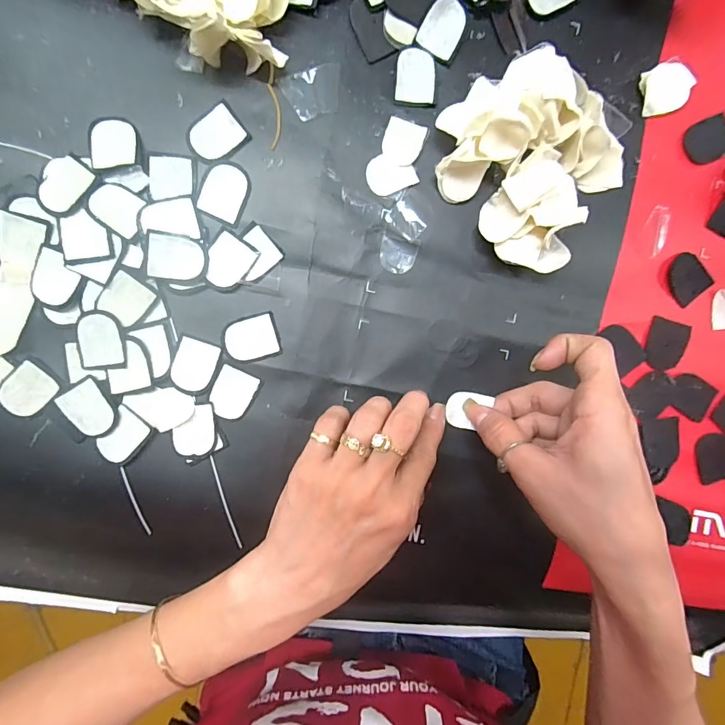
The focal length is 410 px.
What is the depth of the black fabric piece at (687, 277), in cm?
27.8
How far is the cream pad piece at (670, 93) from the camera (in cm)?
26.8
